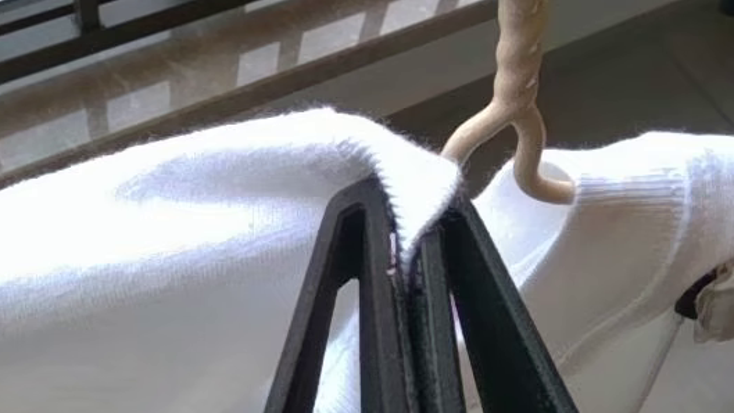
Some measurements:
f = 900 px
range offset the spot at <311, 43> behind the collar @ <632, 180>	841 mm
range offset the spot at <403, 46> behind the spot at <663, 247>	891 mm
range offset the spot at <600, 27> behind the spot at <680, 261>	1175 mm
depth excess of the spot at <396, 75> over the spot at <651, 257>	943 mm
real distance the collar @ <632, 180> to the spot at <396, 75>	962 mm
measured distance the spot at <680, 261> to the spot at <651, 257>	7 mm
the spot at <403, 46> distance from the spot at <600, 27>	420 mm
